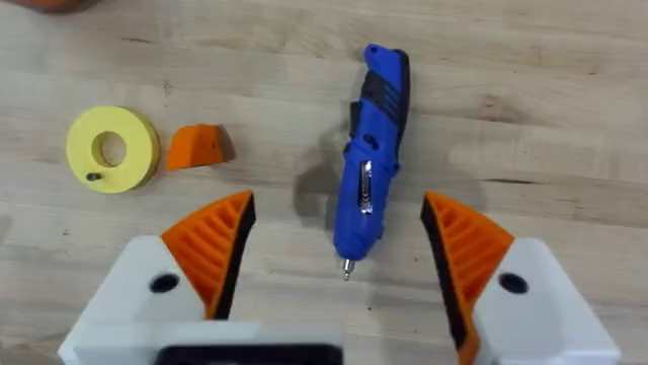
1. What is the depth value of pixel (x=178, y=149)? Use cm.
31.6
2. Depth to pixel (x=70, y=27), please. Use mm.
384
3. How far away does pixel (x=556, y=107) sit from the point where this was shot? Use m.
0.381
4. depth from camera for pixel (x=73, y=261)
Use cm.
40.6
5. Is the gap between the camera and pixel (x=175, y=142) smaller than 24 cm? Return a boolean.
false
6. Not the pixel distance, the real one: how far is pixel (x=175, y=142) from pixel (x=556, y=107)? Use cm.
37.5
